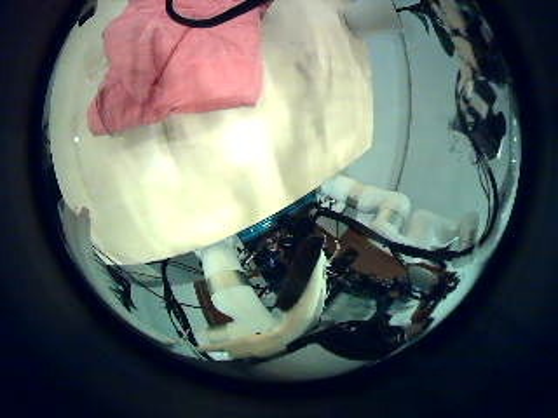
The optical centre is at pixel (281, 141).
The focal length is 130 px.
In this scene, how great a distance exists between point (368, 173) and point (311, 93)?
1.21 m

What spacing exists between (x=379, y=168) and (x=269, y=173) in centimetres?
119.5

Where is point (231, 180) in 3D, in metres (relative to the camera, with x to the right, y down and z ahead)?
(-0.100, 0.078, 0.248)

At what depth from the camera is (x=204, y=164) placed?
0.21 meters

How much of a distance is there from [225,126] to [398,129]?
1.17 metres

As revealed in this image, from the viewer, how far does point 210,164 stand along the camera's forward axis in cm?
22.0

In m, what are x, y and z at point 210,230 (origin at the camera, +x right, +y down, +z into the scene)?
(-0.158, 0.199, 0.233)

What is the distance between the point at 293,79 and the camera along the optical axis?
0.941 feet

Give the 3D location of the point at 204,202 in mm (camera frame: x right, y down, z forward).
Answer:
(-150, 122, 222)

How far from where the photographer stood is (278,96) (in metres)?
0.27

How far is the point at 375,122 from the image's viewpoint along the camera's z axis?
3.120 feet

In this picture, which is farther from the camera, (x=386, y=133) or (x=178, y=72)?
(x=386, y=133)

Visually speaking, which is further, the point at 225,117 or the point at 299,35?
the point at 299,35

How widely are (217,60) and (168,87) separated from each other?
7.6cm

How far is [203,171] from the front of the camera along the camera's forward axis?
0.21m

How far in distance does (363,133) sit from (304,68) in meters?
0.42

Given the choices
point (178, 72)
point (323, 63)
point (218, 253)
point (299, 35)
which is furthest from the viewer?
point (323, 63)

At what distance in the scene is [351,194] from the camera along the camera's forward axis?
379 mm

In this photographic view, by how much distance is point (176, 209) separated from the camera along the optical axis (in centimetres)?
19.1

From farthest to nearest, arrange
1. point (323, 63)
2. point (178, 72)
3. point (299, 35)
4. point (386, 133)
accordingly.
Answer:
point (386, 133) → point (323, 63) → point (299, 35) → point (178, 72)

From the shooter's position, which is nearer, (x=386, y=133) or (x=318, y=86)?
(x=318, y=86)

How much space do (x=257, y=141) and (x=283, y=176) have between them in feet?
0.38

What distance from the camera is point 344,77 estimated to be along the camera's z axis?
0.39 metres
